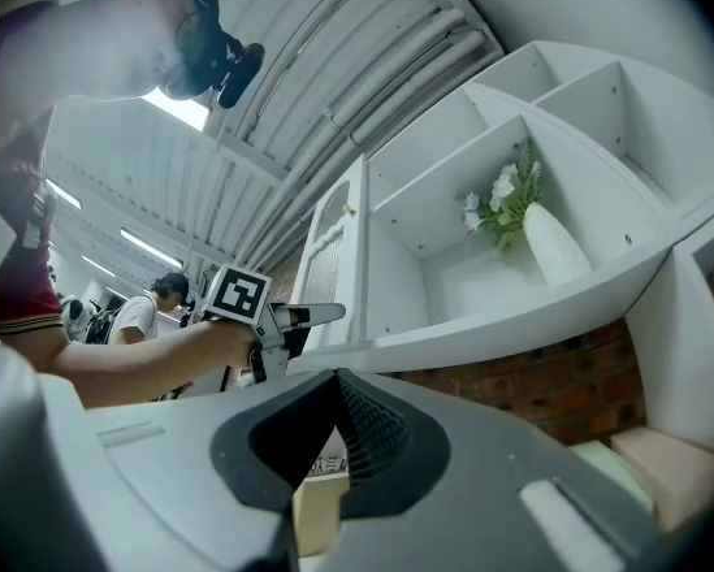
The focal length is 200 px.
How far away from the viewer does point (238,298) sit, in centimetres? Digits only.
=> 20.7
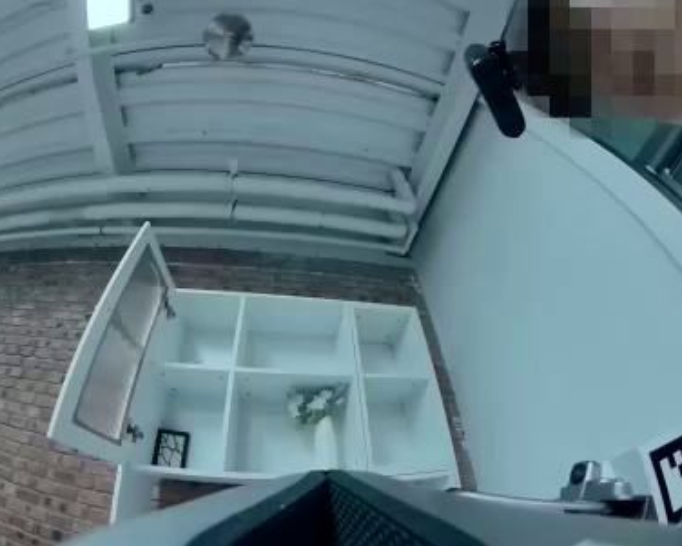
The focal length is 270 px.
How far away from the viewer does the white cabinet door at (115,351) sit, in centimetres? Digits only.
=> 53.1
